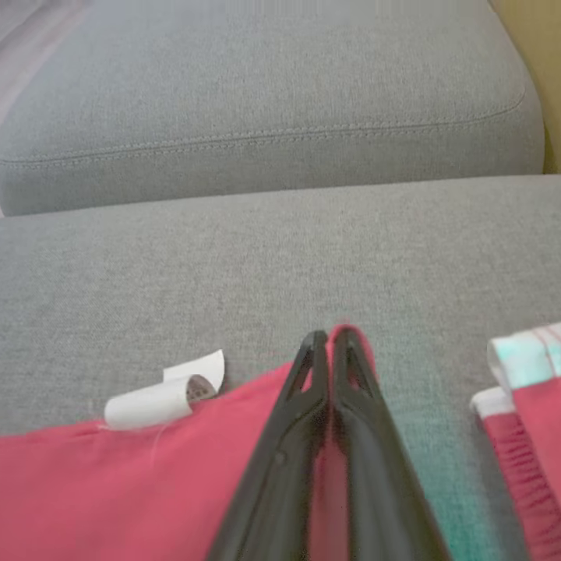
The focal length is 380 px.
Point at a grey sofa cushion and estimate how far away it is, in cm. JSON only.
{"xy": [195, 98], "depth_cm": 32.9}
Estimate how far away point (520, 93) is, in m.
0.325
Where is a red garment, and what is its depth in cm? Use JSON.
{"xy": [80, 492], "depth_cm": 12.1}
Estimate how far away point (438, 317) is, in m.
0.160
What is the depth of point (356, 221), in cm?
20.8
